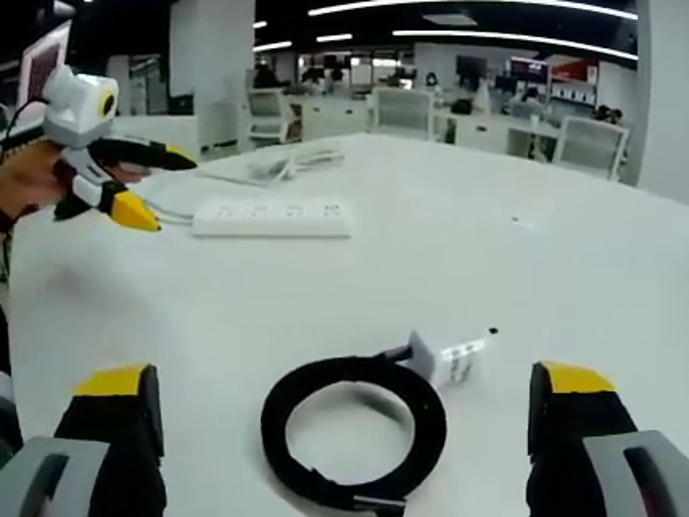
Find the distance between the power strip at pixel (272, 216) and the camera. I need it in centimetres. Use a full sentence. From where the picture was taken, the power strip at pixel (272, 216) is about 41.6 centimeters away.
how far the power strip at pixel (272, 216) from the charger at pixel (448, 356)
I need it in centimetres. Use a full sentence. The distance of the power strip at pixel (272, 216) from the charger at pixel (448, 356) is about 29.2 centimeters.
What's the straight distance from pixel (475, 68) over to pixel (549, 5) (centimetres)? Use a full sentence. The straight-line distance between pixel (475, 68) and pixel (549, 5) is 154.2 centimeters.
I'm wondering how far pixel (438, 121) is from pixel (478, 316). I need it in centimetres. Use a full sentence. The actual distance between pixel (478, 316) and pixel (438, 121) is close to 245.1 centimeters.
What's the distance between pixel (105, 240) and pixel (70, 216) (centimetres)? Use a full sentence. distance from pixel (105, 240) to pixel (70, 216) is roughly 17.8 centimeters
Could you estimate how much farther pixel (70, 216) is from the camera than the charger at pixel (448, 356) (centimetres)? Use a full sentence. Pixel (70, 216) is farther from the camera than the charger at pixel (448, 356) by 26.8 centimeters.
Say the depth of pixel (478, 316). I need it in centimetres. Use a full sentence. Pixel (478, 316) is at a depth of 28.2 centimeters.
